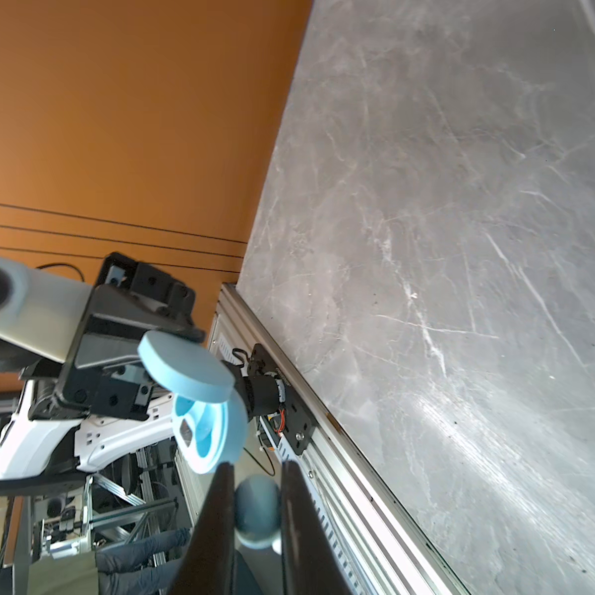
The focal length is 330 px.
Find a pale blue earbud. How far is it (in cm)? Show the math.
Pixel: (257, 507)
Edges: (257, 474), (257, 549)
Span in pixels = 549 - 474 = 75 px
Actual span ≈ 1.9 cm
Distance = focal length · actual span / span in pixels = 330 · 1.9 / 75 = 8.4 cm
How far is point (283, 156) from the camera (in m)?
0.62
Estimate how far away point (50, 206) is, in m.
0.59
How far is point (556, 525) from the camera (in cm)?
25.9
